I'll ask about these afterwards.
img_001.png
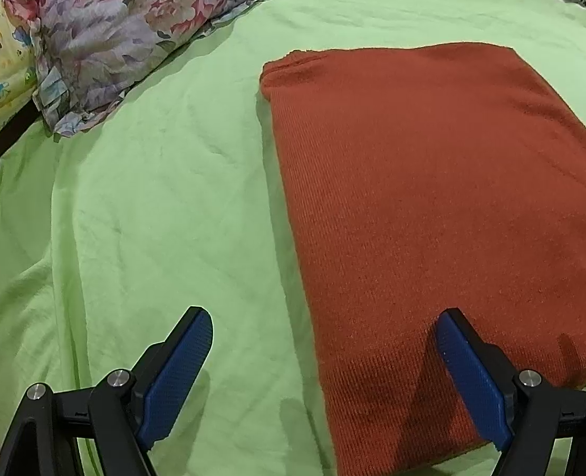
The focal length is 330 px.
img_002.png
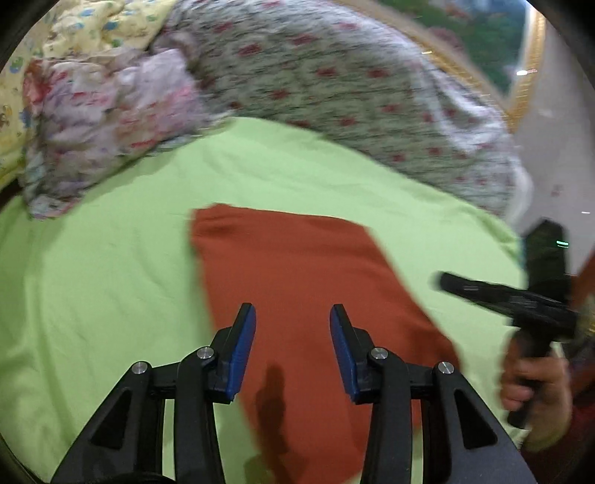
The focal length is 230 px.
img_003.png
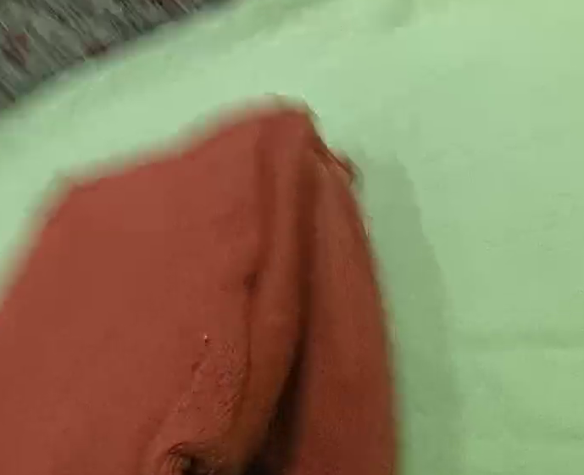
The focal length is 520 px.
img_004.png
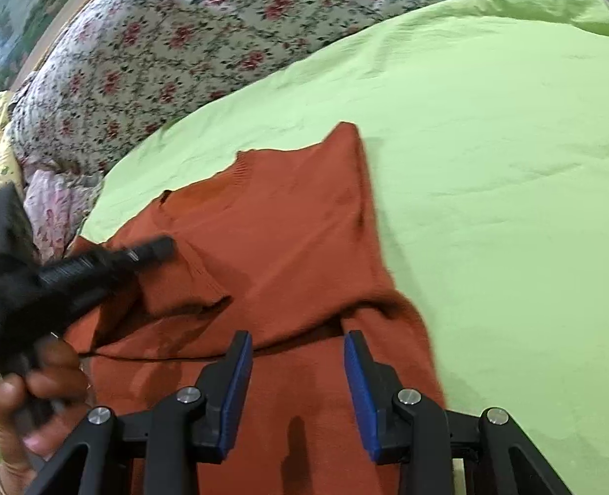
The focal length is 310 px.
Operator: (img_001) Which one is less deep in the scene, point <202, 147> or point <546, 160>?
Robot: point <546, 160>
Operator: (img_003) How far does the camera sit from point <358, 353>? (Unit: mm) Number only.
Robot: 155
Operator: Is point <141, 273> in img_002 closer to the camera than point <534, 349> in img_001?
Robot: no
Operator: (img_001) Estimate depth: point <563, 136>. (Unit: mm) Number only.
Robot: 159
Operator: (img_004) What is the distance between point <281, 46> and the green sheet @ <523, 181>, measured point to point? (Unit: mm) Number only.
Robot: 451
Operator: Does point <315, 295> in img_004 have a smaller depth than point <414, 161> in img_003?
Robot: yes
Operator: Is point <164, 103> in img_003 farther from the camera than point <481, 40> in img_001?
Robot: yes
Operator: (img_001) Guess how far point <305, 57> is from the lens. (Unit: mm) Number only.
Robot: 259
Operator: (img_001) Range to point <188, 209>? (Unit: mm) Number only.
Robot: 224
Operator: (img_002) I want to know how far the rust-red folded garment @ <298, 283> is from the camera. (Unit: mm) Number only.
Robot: 222
